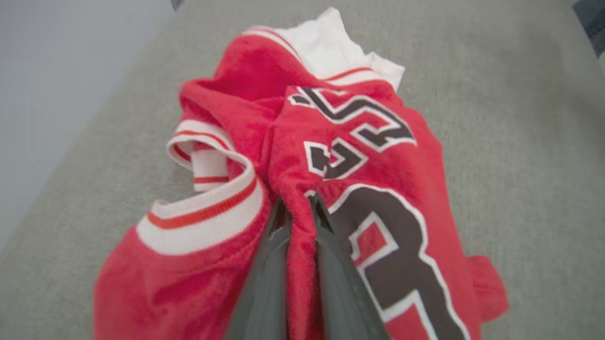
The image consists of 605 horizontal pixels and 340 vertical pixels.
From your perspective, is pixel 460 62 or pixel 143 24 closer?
pixel 460 62

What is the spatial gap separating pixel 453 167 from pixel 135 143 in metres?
0.268

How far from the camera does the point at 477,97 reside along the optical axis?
0.200m

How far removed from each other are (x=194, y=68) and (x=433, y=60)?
240mm

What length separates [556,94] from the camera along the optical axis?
204 mm

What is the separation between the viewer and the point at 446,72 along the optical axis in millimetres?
214

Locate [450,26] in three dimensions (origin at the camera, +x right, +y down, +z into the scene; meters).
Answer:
(0.161, -0.147, 0.245)

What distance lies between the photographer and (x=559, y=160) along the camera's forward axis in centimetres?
17.3

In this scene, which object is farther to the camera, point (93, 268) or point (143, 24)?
point (143, 24)

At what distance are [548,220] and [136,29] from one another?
1.598 feet

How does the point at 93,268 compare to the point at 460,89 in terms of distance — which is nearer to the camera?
the point at 93,268

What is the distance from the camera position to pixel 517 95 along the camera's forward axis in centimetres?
20.2

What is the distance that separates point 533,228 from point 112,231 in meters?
0.303

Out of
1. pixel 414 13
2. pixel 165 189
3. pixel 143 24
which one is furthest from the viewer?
pixel 143 24

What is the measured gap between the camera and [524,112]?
0.193 metres

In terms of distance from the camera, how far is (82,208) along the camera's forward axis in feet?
0.635

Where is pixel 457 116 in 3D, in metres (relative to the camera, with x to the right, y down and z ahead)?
(0.129, -0.038, 0.191)

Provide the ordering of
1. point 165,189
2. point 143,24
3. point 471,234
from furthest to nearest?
point 143,24 → point 165,189 → point 471,234

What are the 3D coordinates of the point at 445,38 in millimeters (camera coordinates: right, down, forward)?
(148, -128, 236)

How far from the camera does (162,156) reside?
0.203 meters

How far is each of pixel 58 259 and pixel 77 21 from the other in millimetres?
258

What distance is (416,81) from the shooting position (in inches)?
8.24

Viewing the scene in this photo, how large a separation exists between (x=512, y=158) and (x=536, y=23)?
0.200 meters
